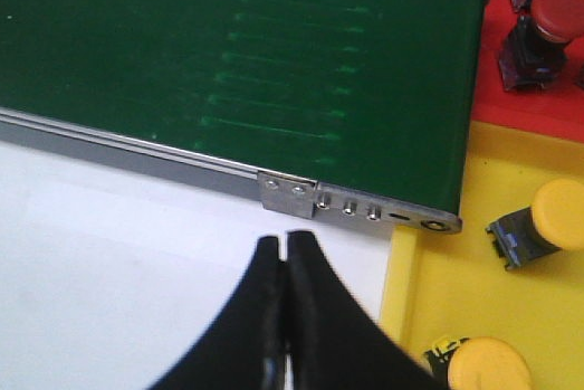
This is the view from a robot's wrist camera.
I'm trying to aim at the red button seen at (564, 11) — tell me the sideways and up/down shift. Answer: You'd go 0.165 meters to the right and 0.019 meters up.
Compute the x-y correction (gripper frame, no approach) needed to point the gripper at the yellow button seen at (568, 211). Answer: To center the yellow button seen at (568, 211) on the tool axis, the gripper moves 0.143 meters to the right and 0.069 meters down.
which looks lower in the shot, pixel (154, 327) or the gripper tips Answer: In the shot, pixel (154, 327) appears lower than the gripper tips.
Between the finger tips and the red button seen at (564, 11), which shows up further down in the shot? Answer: In the shot, the finger tips appear further down.
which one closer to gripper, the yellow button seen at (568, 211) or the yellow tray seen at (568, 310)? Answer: My pick is the yellow button.
